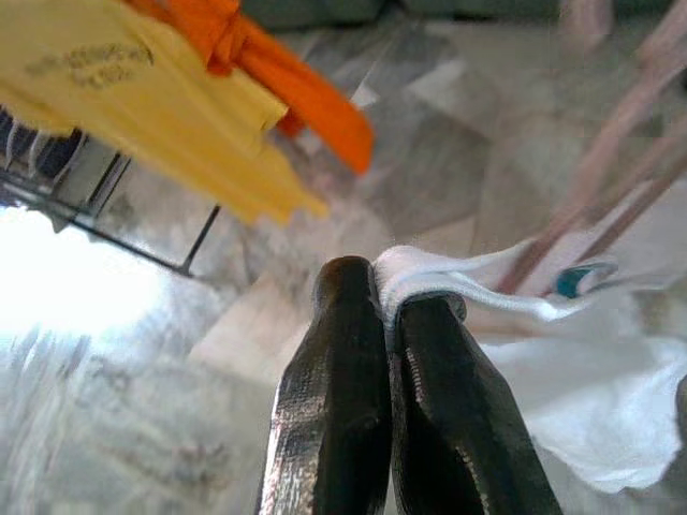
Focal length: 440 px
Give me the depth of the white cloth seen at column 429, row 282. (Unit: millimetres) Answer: 79 mm
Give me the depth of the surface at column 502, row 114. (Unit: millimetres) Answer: 998 mm
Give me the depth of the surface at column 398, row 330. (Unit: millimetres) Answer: 72 mm
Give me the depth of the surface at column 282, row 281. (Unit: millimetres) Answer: 1118 mm
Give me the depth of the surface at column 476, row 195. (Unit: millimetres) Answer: 956 mm
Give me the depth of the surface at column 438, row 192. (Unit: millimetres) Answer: 997 mm
